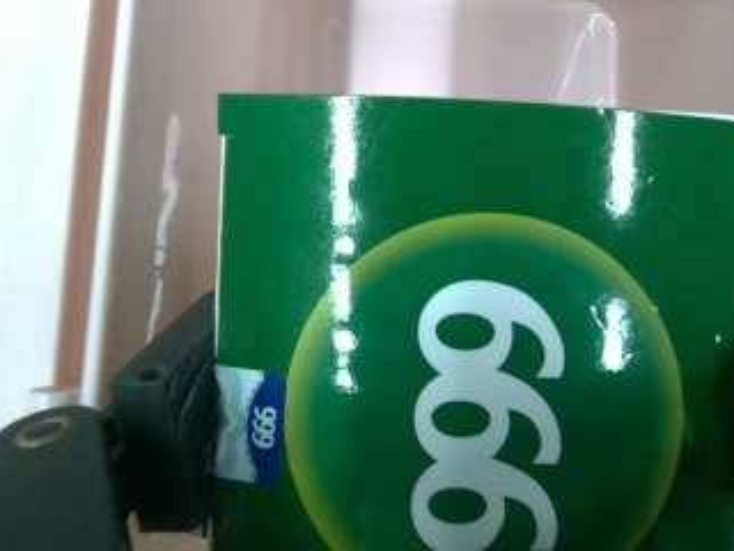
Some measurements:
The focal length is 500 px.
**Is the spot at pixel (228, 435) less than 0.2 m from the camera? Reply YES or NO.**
YES

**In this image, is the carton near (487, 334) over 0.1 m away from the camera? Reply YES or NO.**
NO

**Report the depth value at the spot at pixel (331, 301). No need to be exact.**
roughly 0.07 m

